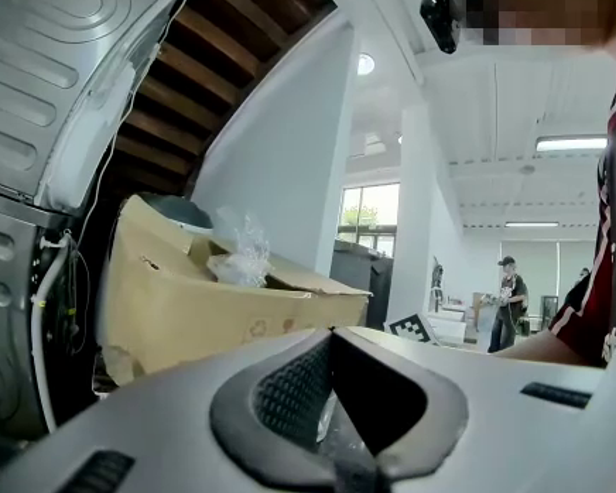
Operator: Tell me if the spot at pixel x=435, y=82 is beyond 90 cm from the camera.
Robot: yes
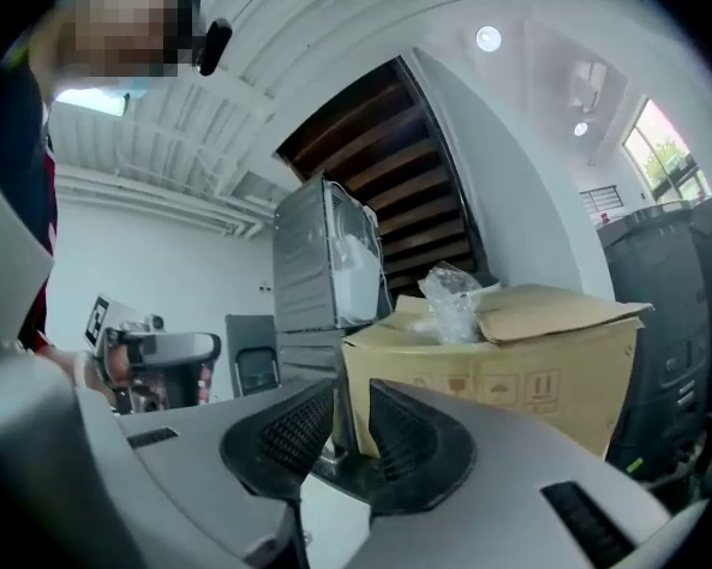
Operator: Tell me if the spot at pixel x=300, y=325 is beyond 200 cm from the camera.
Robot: no
